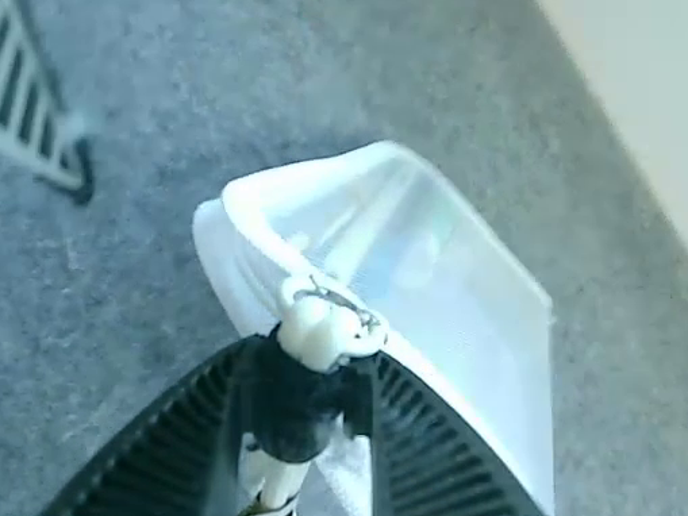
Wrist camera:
- how far is it the spot at [316, 46] to the spot at [646, 47]
In inches, please.
- 10.5 inches
- How far does the camera sit from the spot at [18, 130]? In inches, please.
- 9.1 inches
- Please identify which of the spot at [646, 47] and the spot at [377, 204] is nearest the camera.
- the spot at [377, 204]
